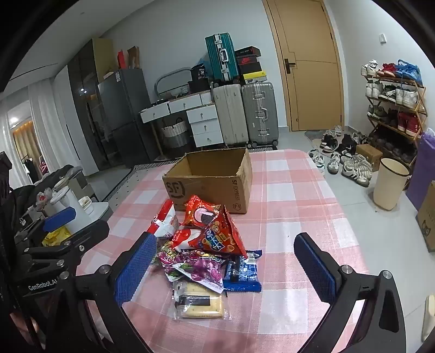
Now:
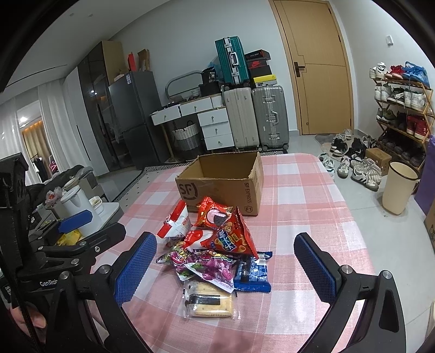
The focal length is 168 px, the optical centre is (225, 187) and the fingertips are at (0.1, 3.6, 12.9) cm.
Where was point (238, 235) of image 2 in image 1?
[225, 234]
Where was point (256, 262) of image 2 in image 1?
[245, 262]
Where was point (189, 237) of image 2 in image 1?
[176, 237]
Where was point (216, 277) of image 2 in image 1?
[205, 278]
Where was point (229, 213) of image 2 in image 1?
[216, 211]
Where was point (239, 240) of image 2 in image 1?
[227, 239]
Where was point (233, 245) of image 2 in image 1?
[221, 244]
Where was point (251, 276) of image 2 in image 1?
[240, 275]
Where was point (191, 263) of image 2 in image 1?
[179, 263]
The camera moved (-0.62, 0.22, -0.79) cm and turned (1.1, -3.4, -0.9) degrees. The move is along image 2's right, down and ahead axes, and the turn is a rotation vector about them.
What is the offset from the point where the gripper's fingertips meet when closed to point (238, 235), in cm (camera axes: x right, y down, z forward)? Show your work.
Same point in image 1: (225, 234)
Lens distortion: small
With the camera's turn undone = (225, 234) rotated by (-1.1, 3.4, 0.9) degrees = (234, 238)
Parallax in x = 234 − 238 = -4 px, too small to triangulate
Depth by eye ≈ 28.9 cm
Right of the camera ≈ 2.3 cm
Down from the camera ≈ 8.4 cm
From the fingertips = (right, down, depth) − fingertips = (2.3, 8.4, 28.9) − (0.1, 3.6, 12.9) = (2.2, 4.8, 16.0) cm
Is that point where the fingertips would close? no
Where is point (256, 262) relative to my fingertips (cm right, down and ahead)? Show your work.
Same point in image 1: (245, 262)
Lens distortion: small
With the camera's turn undone = (245, 262) rotated by (-1.1, 3.4, 0.9) degrees = (254, 267)
Parallax in y = 267 − 262 = 5 px, too small to triangulate
Depth by eye ≈ 29.1 cm
Right of the camera ≈ 5.9 cm
Down from the camera ≈ 14.2 cm
From the fingertips = (right, down, depth) − fingertips = (5.9, 14.2, 29.1) − (0.1, 3.6, 12.9) = (5.8, 10.6, 16.2) cm
Is that point where the fingertips would close? no
